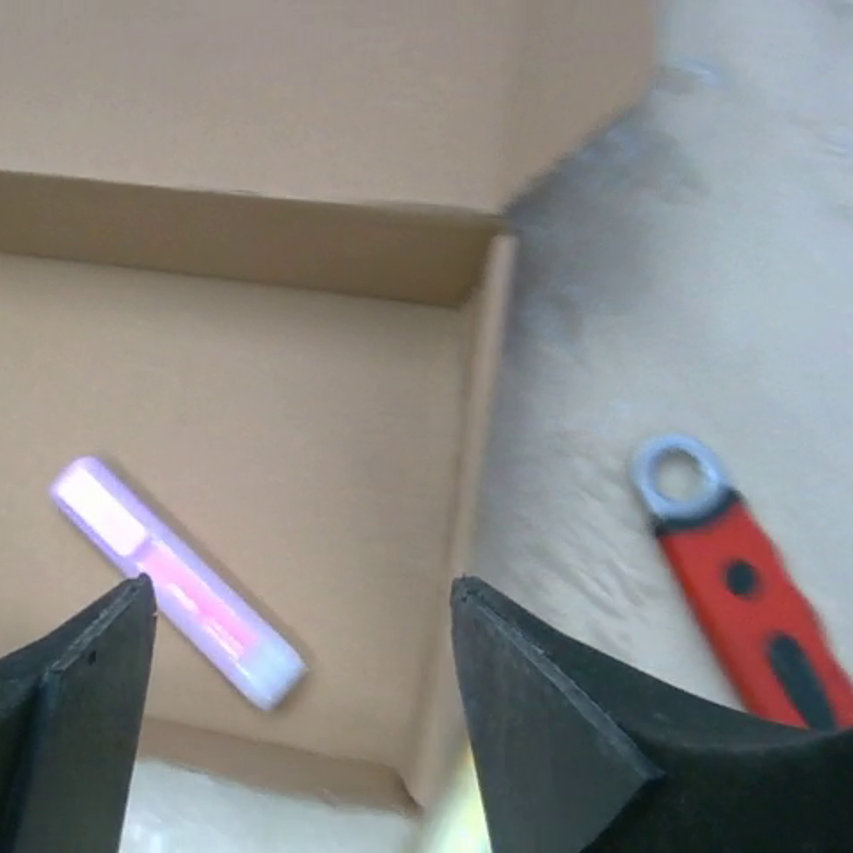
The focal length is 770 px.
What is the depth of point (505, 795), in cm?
10.5
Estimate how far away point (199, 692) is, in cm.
28.5
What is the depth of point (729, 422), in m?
0.296
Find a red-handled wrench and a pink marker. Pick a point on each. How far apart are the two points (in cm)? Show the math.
Red-handled wrench: pixel (752, 612), depth ≈ 26.3 cm
Pink marker: pixel (214, 617), depth ≈ 27.7 cm
Gap in the image plane ≈ 18.7 cm
Depth gap = 27.7 - 26.3 = 1.4 cm
Straight-line distance = √(gap in the image plane² + depth gap²) = √(18.7² + 1.4²) = 18.8 cm
